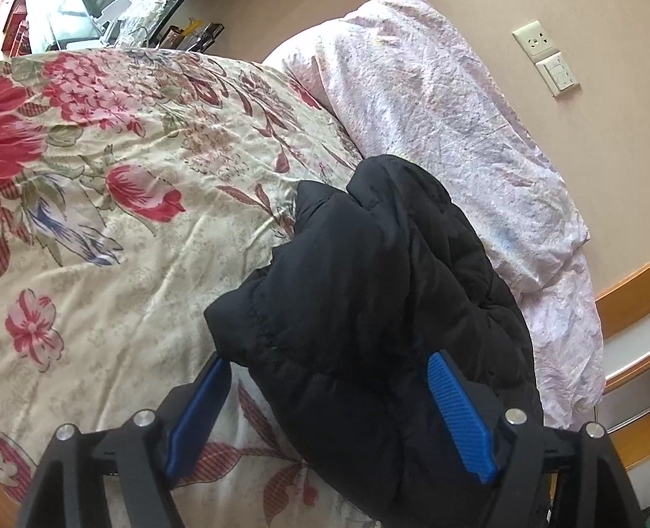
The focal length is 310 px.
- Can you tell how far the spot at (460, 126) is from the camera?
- Roughly 446mm.
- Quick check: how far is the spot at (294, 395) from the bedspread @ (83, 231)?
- Roughly 113mm.
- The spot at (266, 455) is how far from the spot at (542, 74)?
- Roughly 773mm.
